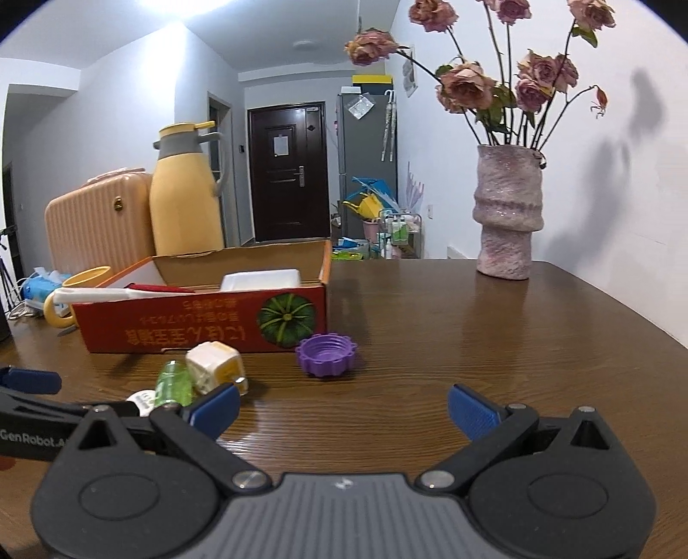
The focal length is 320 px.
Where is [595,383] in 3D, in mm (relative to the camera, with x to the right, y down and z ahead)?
(246, 72, 238)

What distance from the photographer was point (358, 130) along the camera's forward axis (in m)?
2.683

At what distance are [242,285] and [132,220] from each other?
373 mm

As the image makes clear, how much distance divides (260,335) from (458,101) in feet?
1.293

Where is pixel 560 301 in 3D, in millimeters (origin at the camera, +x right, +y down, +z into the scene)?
(346, -16, 431)

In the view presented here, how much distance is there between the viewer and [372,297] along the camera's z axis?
461 mm

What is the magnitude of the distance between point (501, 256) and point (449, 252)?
1012mm

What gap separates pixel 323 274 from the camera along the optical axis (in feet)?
1.063

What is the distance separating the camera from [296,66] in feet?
11.583

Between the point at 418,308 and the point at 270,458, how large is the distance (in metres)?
0.287

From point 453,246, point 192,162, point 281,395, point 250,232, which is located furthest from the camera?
point 250,232

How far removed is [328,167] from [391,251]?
2875mm

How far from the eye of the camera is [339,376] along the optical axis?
11.17 inches

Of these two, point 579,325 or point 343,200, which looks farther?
point 343,200

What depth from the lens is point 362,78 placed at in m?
2.593

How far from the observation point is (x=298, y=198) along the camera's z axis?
4500 mm

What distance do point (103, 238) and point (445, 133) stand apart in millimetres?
1522

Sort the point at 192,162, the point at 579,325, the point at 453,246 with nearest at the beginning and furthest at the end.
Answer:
the point at 579,325 < the point at 192,162 < the point at 453,246

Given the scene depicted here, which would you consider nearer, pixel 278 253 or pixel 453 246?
pixel 278 253

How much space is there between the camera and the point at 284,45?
2837mm

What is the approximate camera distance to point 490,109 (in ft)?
1.331

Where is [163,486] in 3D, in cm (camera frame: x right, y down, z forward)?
(-3.5, 3.4, 4.7)

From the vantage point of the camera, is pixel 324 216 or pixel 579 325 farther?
pixel 324 216
